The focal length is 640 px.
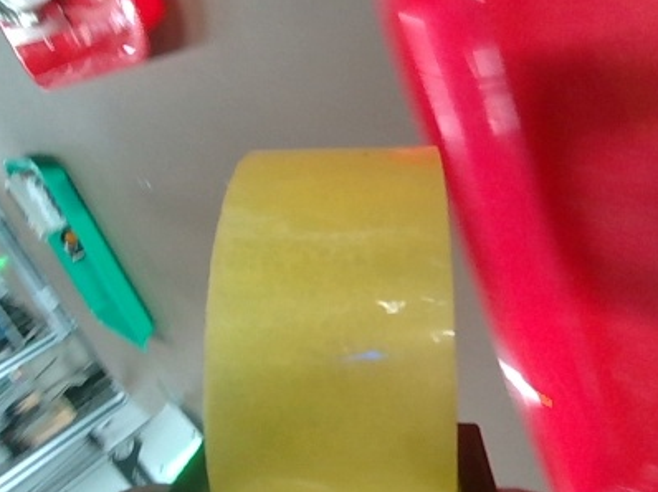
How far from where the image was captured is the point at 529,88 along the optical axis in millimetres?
244

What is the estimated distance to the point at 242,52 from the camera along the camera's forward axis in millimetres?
395

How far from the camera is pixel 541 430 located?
0.314m

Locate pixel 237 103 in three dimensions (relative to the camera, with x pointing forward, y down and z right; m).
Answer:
(0.437, -0.097, -0.061)

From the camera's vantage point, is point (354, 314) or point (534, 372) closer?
point (354, 314)

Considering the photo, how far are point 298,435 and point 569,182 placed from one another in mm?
177

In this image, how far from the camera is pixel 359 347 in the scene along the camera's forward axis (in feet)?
0.406

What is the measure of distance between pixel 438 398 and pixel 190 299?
2.296ft

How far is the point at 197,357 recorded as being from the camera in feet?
3.057

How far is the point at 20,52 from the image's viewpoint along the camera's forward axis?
0.660 metres

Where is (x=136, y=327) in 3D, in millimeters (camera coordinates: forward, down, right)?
(1036, 127, -298)

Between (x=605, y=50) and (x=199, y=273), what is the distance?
55.7 centimetres

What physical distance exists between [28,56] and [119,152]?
124mm

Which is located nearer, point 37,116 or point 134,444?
point 37,116

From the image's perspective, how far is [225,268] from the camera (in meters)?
0.132

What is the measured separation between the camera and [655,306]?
25.3 centimetres

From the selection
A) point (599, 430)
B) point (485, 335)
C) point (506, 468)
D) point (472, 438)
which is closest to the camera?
point (472, 438)

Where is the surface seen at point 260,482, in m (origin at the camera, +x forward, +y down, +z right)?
(0.128, 0.046, -0.013)

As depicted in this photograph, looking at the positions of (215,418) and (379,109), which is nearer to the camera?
(215,418)

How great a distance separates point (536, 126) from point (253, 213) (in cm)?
15.6

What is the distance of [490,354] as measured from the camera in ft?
1.218

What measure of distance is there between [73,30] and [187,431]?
0.816 meters

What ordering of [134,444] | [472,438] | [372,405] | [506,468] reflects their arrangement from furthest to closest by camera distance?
1. [134,444]
2. [506,468]
3. [472,438]
4. [372,405]
